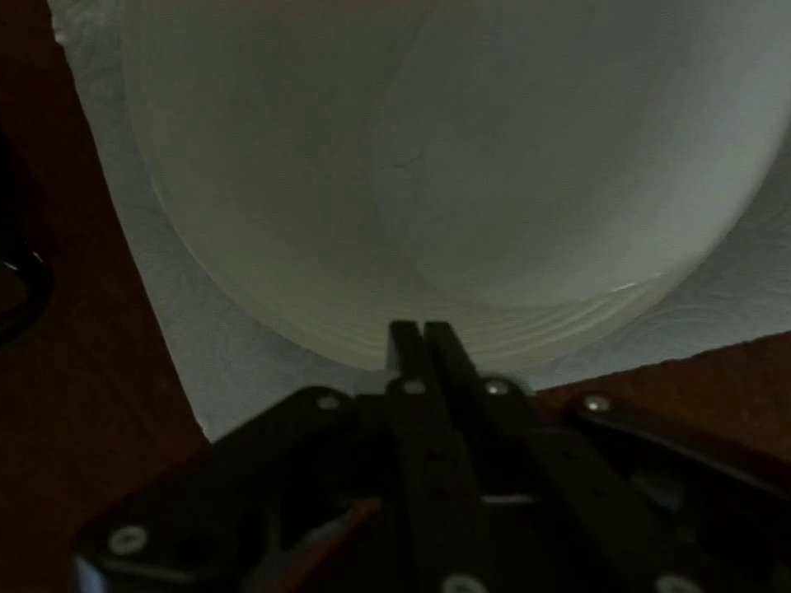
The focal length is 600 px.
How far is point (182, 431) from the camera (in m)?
0.28
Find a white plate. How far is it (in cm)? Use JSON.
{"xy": [288, 190], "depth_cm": 23.3}
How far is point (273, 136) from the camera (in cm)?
22.6
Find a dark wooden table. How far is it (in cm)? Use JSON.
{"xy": [106, 412], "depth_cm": 28.3}
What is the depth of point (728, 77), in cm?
20.2
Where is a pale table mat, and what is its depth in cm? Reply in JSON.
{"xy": [248, 354], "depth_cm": 26.8}
